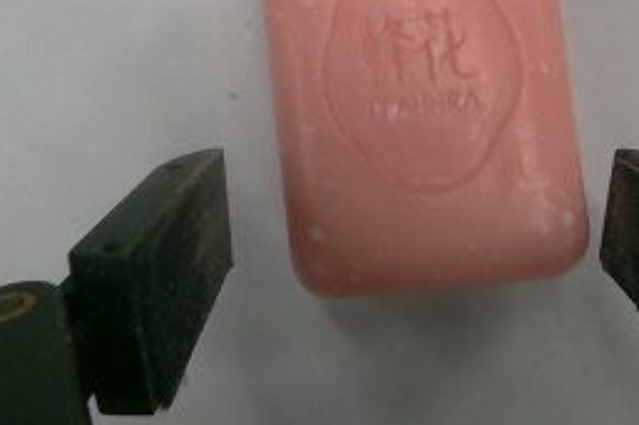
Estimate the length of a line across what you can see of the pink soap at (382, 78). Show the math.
Real span ~ 4.9 cm
Endpoints: (275, 90), (566, 58)
Apparent span = sqrt((566 - 275)**2 + (90 - 58)**2) = 293 px
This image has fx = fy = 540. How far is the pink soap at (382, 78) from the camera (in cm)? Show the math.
Distance from the camera = focal length * real span / apparent span = 540 * 4.9 / 293 = 9.0 cm
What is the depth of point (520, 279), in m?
0.092
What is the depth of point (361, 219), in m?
0.089
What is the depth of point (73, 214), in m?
0.122
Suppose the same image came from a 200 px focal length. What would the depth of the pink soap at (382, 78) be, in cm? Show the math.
Distance from the camera = focal length * real span / apparent span = 200 * 4.9 / 293 = 3.3 cm
